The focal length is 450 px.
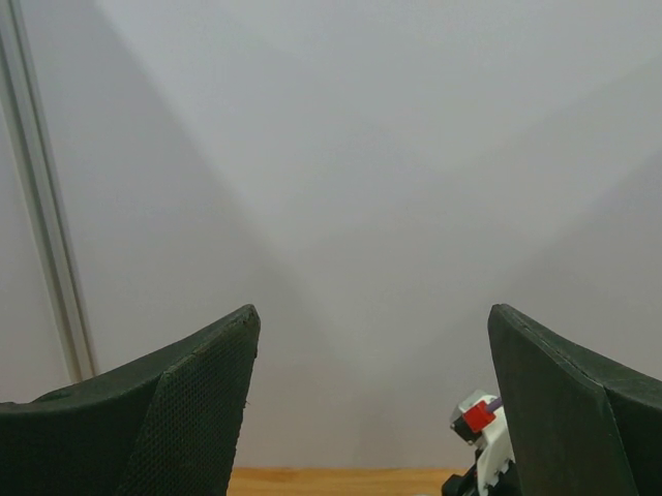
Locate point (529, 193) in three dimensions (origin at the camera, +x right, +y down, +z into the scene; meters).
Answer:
(0.286, -0.079, 0.619)

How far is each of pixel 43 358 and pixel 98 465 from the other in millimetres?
736

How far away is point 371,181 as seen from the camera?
24.95 inches

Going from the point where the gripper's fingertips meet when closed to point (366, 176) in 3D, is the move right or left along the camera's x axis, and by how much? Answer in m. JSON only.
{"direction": "right", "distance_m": 0.037}

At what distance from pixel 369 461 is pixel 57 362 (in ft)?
1.743

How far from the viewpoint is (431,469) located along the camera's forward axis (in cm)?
78.8

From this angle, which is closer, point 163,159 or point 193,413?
point 193,413

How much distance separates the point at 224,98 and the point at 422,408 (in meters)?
0.578

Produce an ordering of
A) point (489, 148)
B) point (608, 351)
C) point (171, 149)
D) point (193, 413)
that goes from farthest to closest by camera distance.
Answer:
point (608, 351) > point (171, 149) > point (489, 148) > point (193, 413)

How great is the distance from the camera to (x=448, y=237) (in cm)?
65.0

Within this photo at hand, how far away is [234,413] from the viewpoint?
12.3 cm

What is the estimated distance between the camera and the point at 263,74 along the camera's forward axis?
1.974 feet

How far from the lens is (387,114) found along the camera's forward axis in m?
0.603

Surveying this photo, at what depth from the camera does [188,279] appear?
2.317ft

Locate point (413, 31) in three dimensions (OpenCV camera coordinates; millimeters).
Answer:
(106, -279, 566)

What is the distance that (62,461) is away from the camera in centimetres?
5.8

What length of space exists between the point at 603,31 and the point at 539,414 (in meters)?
0.624

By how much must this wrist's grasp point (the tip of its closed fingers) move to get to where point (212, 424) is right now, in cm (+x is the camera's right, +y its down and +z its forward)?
(-4.2, 2.1, -4.2)

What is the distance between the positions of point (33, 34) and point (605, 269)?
85.9 cm

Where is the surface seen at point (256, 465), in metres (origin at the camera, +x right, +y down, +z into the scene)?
(-0.134, 0.393, 0.817)

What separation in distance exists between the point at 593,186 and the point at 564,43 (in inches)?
7.88

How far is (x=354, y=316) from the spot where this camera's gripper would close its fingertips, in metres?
0.564

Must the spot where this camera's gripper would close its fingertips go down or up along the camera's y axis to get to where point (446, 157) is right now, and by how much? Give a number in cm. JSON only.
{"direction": "up", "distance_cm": 14.7}

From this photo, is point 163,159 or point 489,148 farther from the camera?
point 163,159

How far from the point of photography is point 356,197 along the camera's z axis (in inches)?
25.35

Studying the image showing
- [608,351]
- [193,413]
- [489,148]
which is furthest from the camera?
[608,351]

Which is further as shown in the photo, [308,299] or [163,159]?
[308,299]
